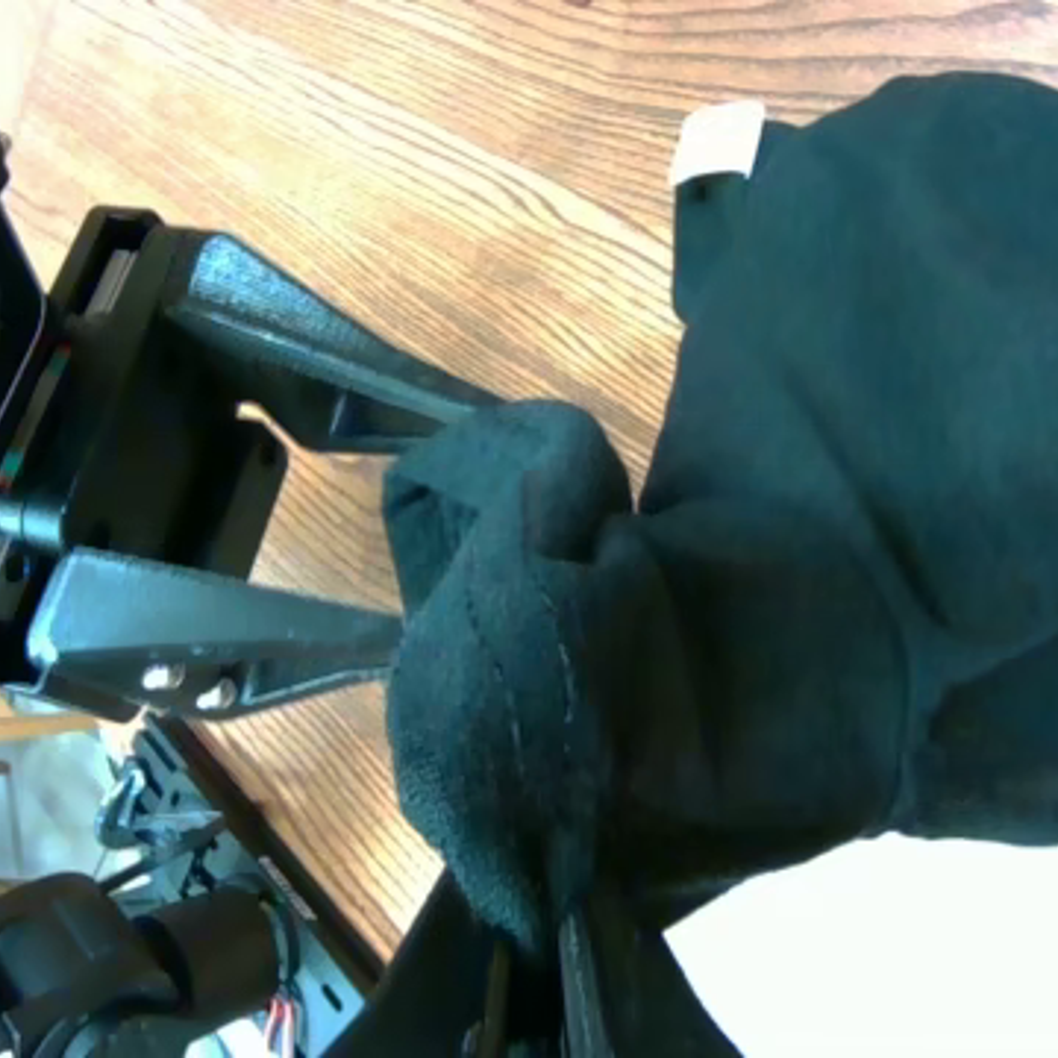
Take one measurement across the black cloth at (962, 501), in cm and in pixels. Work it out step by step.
Actual size: about 23.8 cm
Endpoints: (926, 833), (1008, 79)
Size in the image = sqrt((1008 - 926)^2 + (833 - 79)^2) = 758 px
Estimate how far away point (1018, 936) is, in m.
0.312
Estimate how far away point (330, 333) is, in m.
0.186
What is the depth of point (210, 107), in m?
0.582
